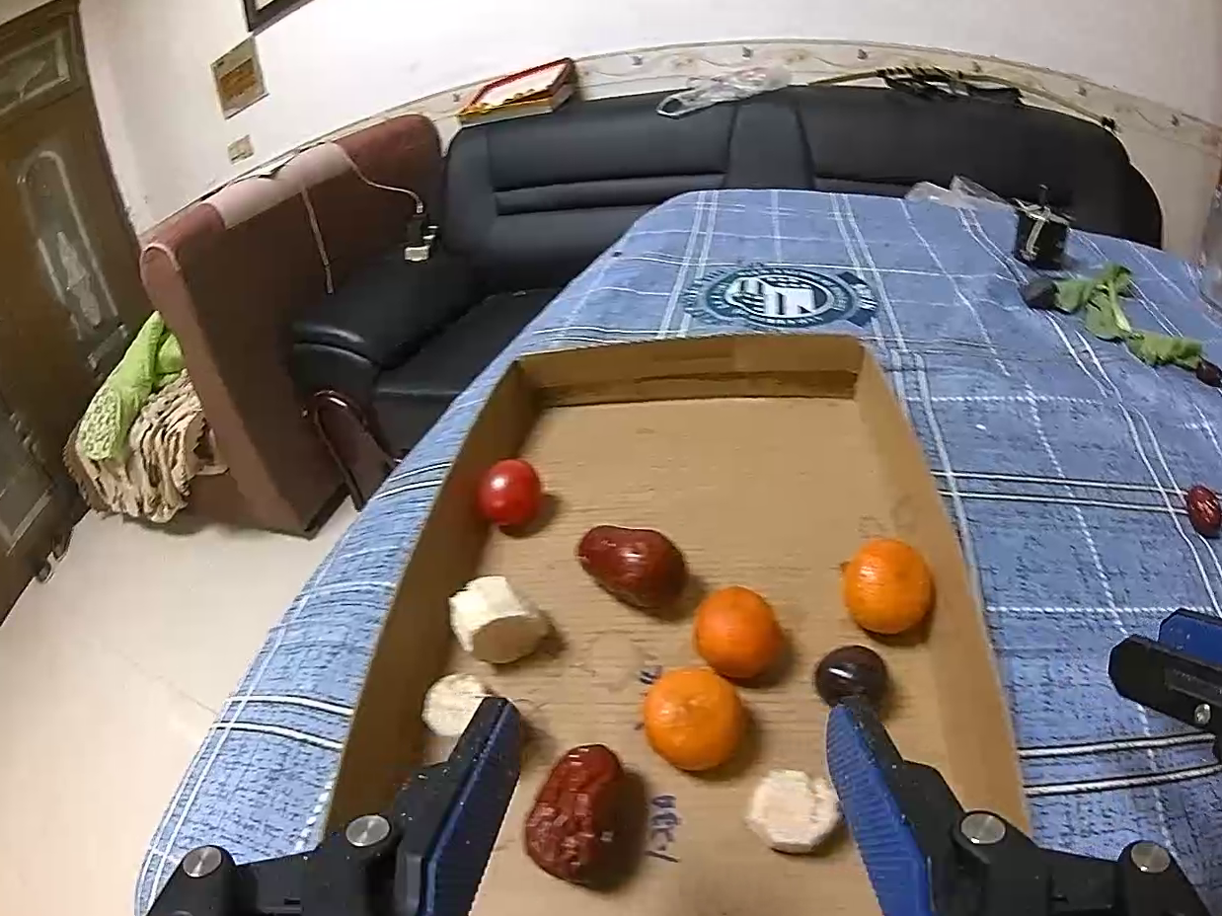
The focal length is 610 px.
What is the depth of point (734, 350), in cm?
32.9
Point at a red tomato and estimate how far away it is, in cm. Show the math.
Position in the image: (511, 488)
Edges: (509, 459), (509, 526)
Apparent size = 526 − 459 = 67 px
Actual size ≈ 3.1 cm
Distance = focal length × actual size ÷ apparent size = 610 × 3.1 ÷ 67 = 28.2 cm
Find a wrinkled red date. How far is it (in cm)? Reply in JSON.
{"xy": [572, 813], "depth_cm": 16.1}
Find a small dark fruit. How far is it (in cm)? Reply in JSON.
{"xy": [852, 670], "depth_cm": 19.5}
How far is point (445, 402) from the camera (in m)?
1.164
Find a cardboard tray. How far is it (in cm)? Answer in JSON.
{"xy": [769, 452], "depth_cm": 30.8}
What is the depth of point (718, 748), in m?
0.179
